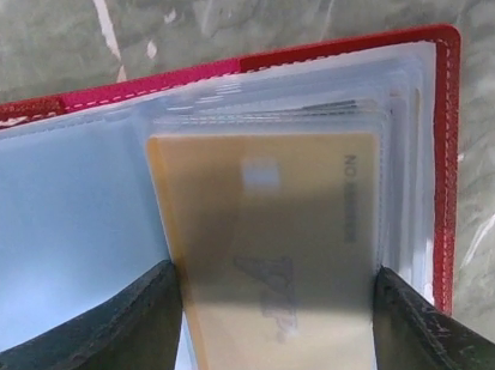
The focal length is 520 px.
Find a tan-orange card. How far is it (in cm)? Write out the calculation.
Position in the image: (266, 195)
Edges: (174, 261), (374, 259)
Span in the image = √((374 − 174)² + (261 − 259)²) = 200 px
True span ≈ 5.2 cm
Distance = focal length × true span / span in the image = 520 × 5.2 / 200 = 13.5 cm
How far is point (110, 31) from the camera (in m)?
0.121
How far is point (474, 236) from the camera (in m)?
0.180
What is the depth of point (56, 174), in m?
0.130
